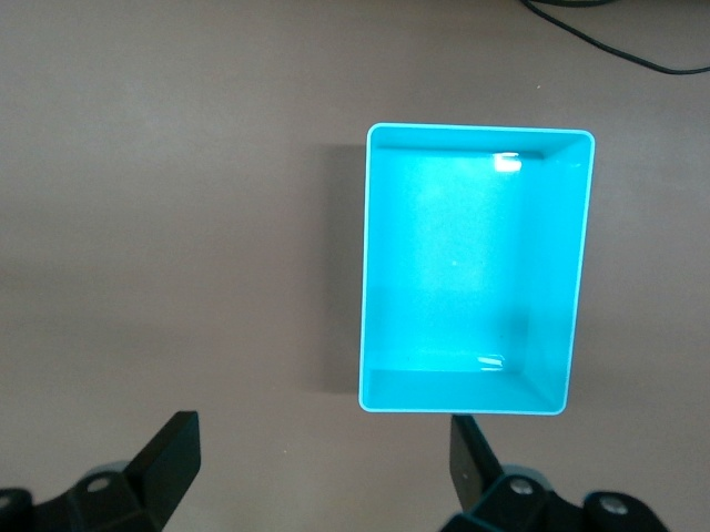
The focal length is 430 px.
Lining the jaws up with the turquoise bin at [477, 210] requires a translation of 16.7 centimetres to the right and 8.8 centimetres up.
Depth-wise, along the approach, the turquoise bin at [477, 210] lies in front of the fingers by 39.2 centimetres.
